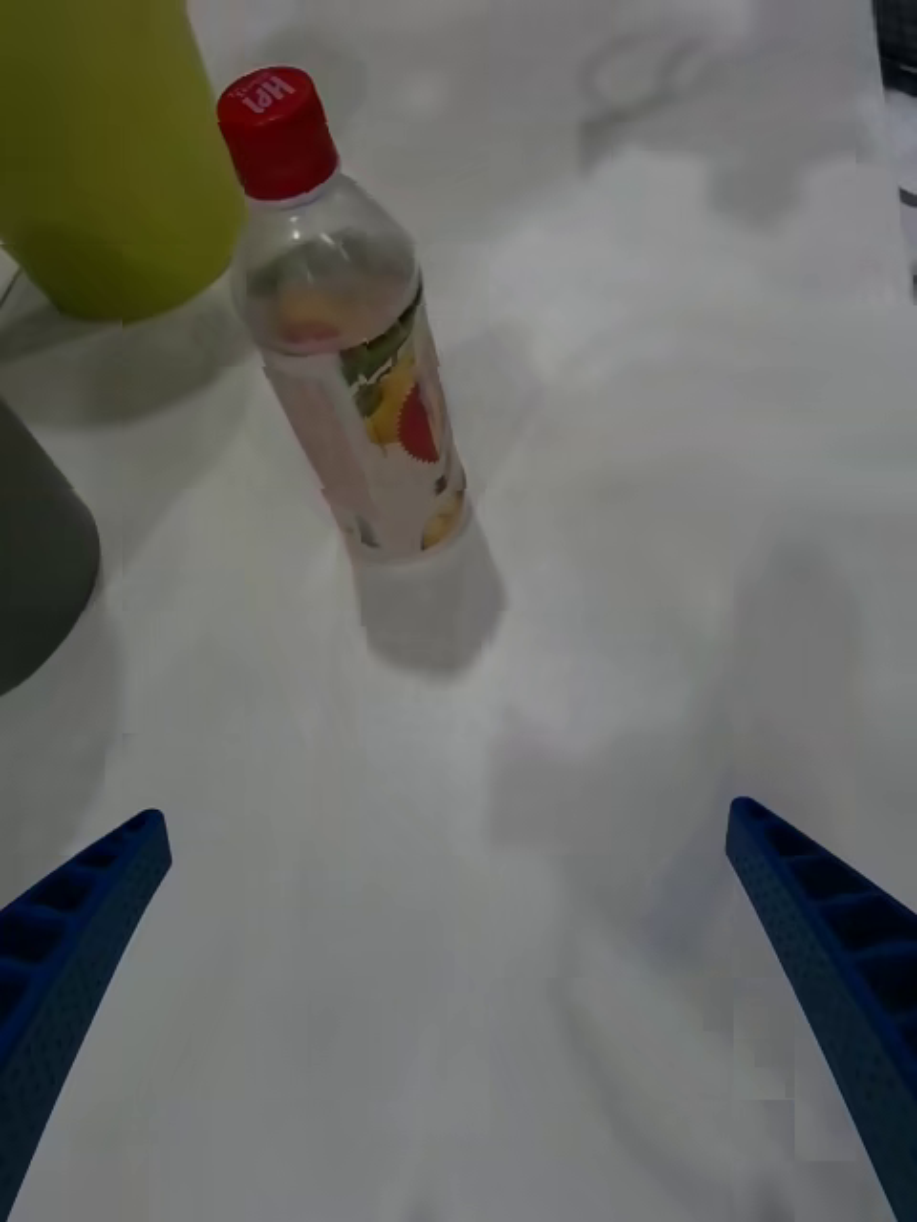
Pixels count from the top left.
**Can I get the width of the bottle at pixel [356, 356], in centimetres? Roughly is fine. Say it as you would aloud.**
six centimetres

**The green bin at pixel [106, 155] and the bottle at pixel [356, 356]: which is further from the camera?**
the green bin

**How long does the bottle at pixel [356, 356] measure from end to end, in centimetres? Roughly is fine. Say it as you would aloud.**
twenty centimetres

